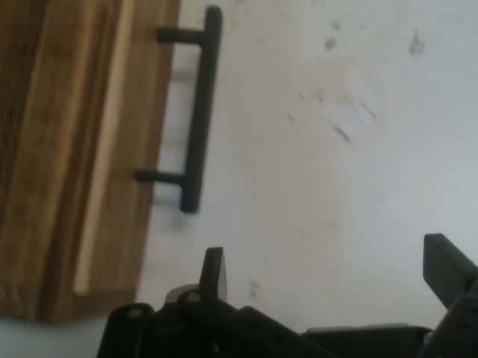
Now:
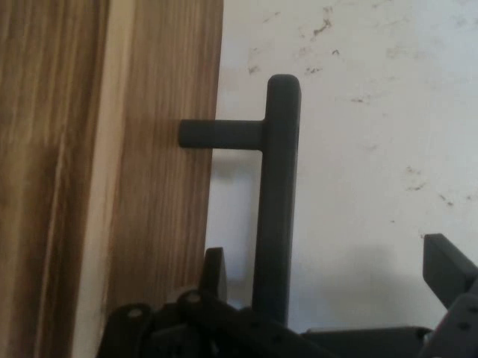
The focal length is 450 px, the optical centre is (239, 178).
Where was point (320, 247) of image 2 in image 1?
[231, 120]
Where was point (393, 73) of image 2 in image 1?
[278, 28]
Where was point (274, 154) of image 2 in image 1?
[207, 46]
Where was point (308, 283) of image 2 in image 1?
[223, 139]
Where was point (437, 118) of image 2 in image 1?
[299, 53]
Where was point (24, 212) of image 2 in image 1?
[91, 34]
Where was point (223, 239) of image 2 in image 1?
[175, 115]
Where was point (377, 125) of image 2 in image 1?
[267, 55]
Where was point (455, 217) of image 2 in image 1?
[304, 104]
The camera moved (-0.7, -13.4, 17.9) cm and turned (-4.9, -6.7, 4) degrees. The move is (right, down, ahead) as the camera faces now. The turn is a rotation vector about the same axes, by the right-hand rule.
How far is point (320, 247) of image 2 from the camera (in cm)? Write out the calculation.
Same point in image 1: (231, 120)
Lens distortion: small
Corrected for the turn = (231, 120) rotated by (4.9, 6.7, -4) degrees = (279, 79)
Disparity in y = 79 - 247 = -168 px
Pixels from centre = 79 - 178 = -99 px
Depth = (focal length * move down - pixels from centre * move ahead) / disparity = (450 * (-13.4) - (-99) * 17.9) / (-168) = (-6030 - (-1772.1)) / (-168) = -4257.9 / (-168) = 25.3 cm
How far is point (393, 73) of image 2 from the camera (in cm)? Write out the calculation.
Same point in image 1: (278, 28)
Lens distortion: small
Corrected for the turn = (278, 28) rotated by (4.9, 6.7, -4) degrees = (321, -23)
Disparity in y = -23 - 73 = -96 px
Pixels from centre = -23 - 178 = -201 px
Depth = (focal length * move down - pixels from centre * move ahead) / disparity = (450 * (-13.4) - (-201) * 17.9) / (-96) = (-6030 - (-3597.9)) / (-96) = -2432.1 / (-96) = 25.3 cm
